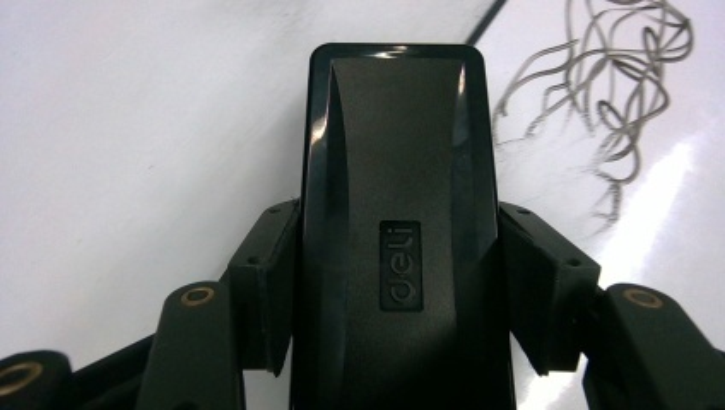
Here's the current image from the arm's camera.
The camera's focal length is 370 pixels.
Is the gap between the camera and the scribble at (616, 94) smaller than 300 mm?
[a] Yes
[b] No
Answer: [a]
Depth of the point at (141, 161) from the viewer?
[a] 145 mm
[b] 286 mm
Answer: [a]
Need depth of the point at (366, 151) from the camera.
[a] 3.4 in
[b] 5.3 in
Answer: [a]
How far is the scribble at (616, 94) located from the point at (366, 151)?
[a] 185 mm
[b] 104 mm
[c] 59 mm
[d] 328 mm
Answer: [b]
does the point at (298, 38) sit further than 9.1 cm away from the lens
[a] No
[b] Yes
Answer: [b]
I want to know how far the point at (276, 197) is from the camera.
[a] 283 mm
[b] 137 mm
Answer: [b]
